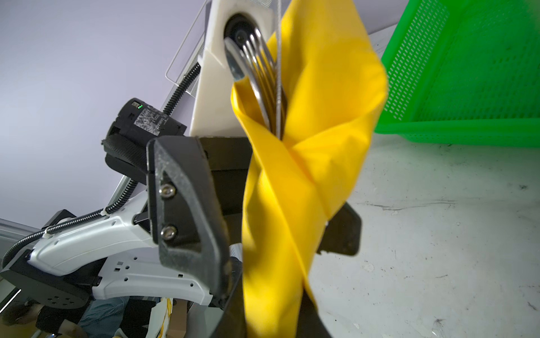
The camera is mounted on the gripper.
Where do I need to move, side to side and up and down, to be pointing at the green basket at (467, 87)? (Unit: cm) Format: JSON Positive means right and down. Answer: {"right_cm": 33.1, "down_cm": -5.2}
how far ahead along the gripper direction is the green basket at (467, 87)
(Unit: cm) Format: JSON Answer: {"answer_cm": 26.2}
